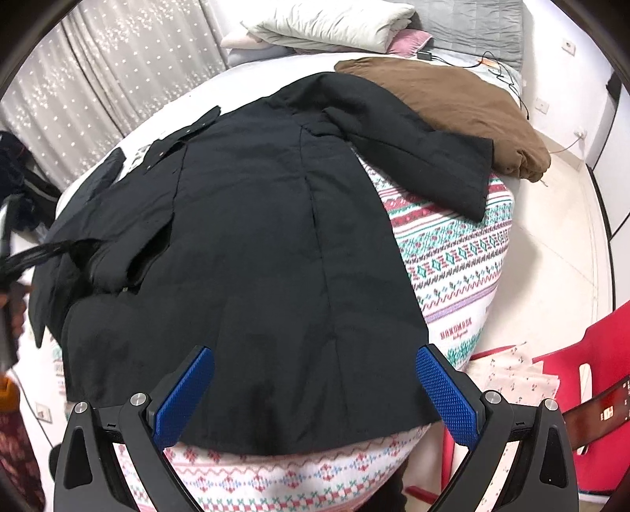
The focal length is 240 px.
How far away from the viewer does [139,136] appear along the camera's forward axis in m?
0.771

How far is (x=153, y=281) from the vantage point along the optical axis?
24.6cm

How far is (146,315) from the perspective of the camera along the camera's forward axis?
8.88 inches

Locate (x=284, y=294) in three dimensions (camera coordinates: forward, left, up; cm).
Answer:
(22.1, 2.8, -2.0)

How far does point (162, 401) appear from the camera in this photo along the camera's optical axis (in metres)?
0.069

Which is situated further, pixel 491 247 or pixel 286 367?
pixel 491 247

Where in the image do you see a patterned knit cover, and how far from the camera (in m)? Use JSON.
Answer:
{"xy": [452, 252], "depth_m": 0.236}

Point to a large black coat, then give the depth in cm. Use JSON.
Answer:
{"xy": [252, 244], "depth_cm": 25.9}

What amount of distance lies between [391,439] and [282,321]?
143 millimetres

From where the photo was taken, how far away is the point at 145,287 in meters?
0.241

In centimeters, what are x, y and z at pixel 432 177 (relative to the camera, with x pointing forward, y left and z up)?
(25.6, -14.4, 11.7)

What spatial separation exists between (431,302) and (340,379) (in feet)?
0.382

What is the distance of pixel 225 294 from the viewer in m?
0.230

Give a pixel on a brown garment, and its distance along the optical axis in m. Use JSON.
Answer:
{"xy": [452, 102], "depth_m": 0.338}

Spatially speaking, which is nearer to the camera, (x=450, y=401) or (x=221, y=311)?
(x=450, y=401)

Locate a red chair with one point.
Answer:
(582,370)

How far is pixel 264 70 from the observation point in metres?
0.824

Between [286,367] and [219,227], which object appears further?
[219,227]

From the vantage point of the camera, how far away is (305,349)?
0.625 feet

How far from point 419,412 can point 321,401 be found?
0.077m

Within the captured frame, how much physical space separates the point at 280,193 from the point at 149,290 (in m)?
0.205
